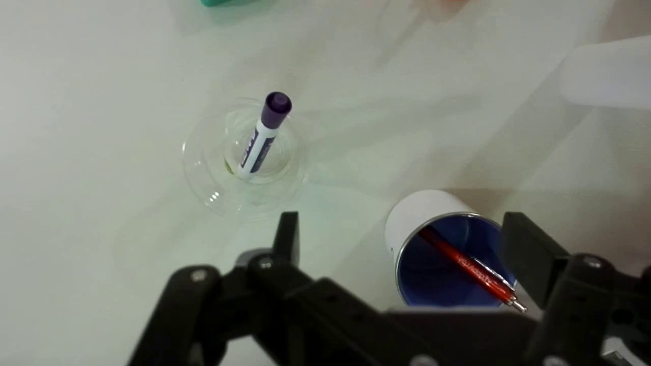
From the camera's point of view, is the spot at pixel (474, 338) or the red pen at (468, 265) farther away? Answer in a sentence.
Depth comparison of the red pen at (468, 265) and the spot at pixel (474, 338): the farther is the red pen at (468, 265).
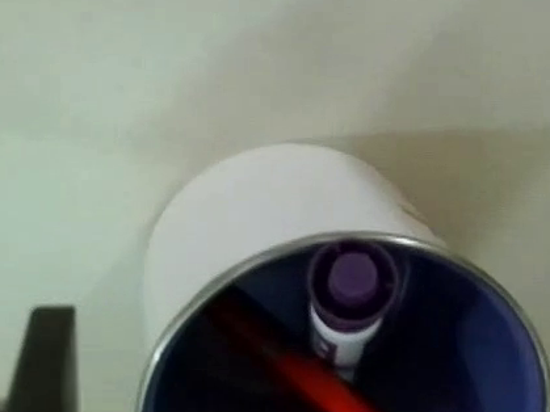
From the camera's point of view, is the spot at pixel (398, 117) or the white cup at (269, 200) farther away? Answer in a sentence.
Depth comparison of the white cup at (269, 200) and the spot at pixel (398, 117): the farther is the spot at pixel (398, 117).
